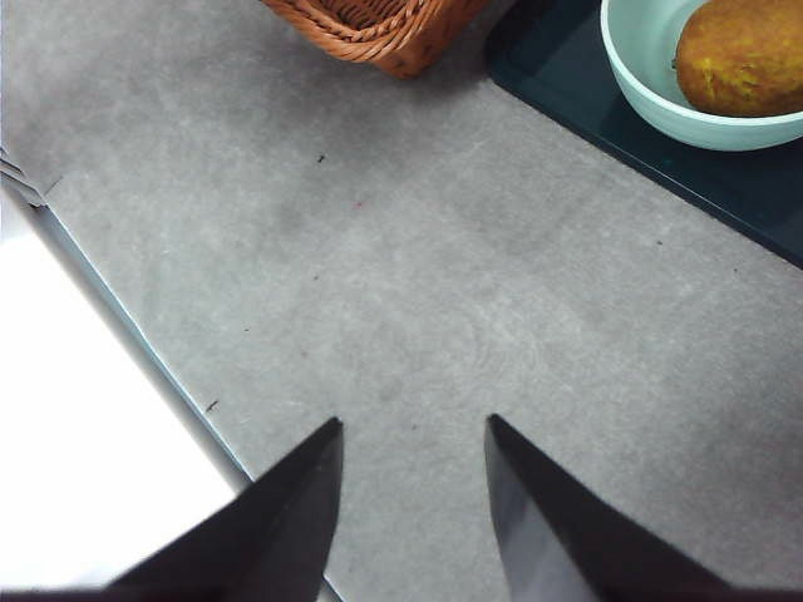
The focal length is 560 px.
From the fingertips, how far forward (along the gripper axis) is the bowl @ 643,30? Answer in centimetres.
20.3 cm
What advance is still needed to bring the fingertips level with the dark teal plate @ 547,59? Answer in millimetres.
239 mm
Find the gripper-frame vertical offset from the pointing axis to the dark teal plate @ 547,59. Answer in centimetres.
Up 8.2 cm
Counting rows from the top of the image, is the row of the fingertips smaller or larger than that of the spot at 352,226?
Larger
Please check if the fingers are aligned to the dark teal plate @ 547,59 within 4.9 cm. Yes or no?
No
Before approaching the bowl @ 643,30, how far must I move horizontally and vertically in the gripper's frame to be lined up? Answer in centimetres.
Right 11.3 cm, up 9.4 cm
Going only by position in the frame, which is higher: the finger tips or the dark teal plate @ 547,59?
The dark teal plate @ 547,59
